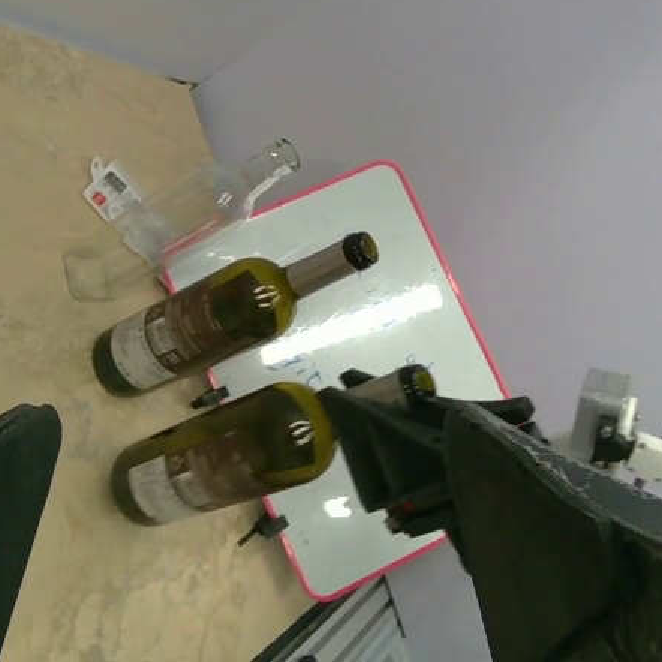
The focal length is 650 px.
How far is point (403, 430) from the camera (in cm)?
37.8
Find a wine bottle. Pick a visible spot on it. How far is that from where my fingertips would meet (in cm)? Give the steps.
Where the fingertips would meet: pixel (248, 417), depth ≈ 14.8 cm
Wine bottle: pixel (231, 310), depth ≈ 51.7 cm
Ahead = object depth - fingertip depth = 51.7 - 14.8 = 36.9 cm
Right of the fingertips ≈ -3.3 cm
Down from the fingertips ≈ -2.3 cm
Total distance = √(ahead² + right² + down²) = √(36.9² + (-3.3)² + (-2.3)²) = 37.1 cm
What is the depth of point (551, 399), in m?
0.738
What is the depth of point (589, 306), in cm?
70.9
